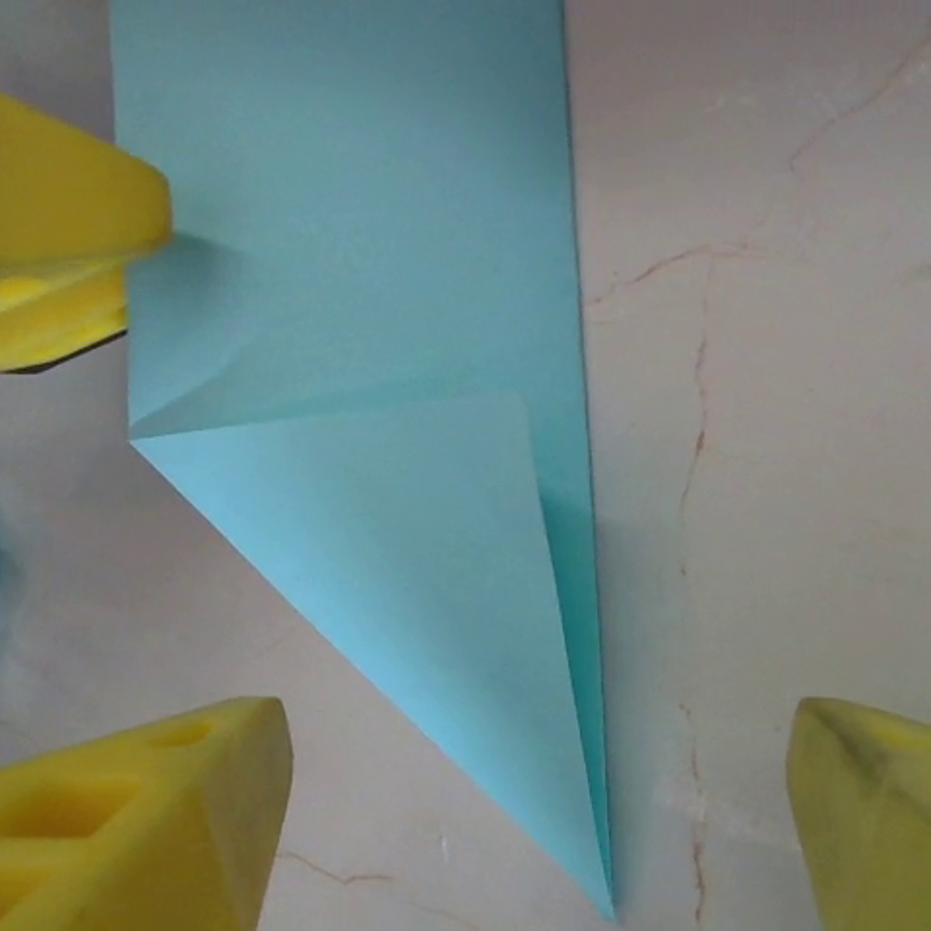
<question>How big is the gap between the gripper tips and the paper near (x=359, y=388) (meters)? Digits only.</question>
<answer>0.089</answer>
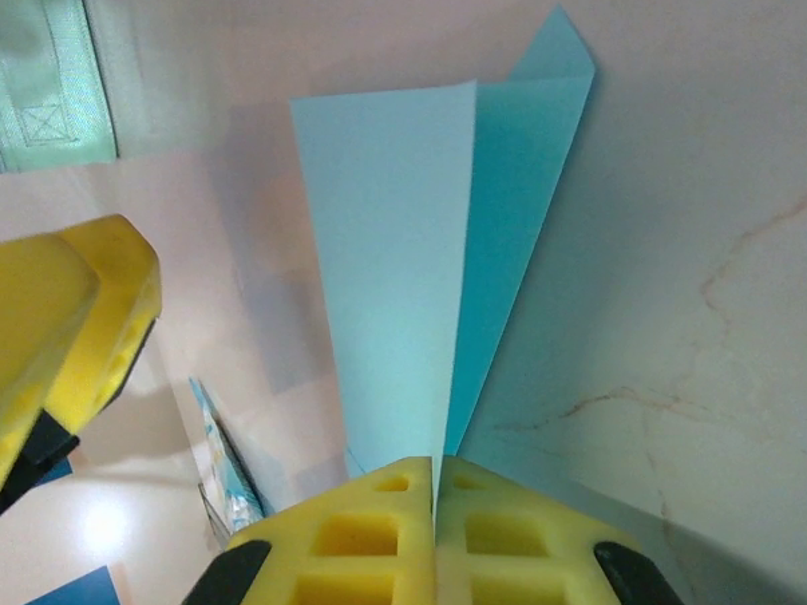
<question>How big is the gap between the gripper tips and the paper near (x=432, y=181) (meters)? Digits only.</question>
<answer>0.055</answer>
